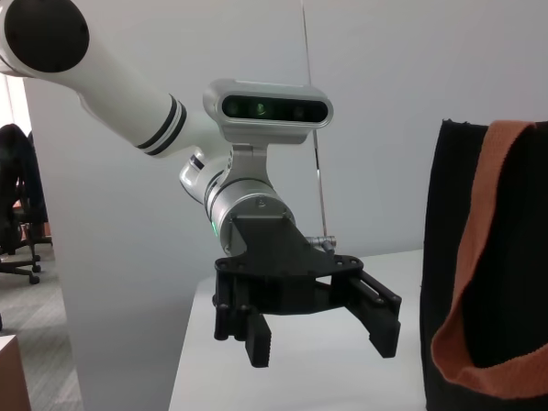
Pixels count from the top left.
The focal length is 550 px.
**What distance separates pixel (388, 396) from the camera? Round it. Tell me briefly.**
Close to 50 centimetres.

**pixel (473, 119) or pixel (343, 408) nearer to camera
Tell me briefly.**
Pixel (343, 408) is closer to the camera.

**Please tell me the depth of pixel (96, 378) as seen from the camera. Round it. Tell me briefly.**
About 89 centimetres.

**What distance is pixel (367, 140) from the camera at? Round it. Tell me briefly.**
Estimated at 86 centimetres.

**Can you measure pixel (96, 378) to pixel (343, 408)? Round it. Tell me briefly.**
They're about 53 centimetres apart.

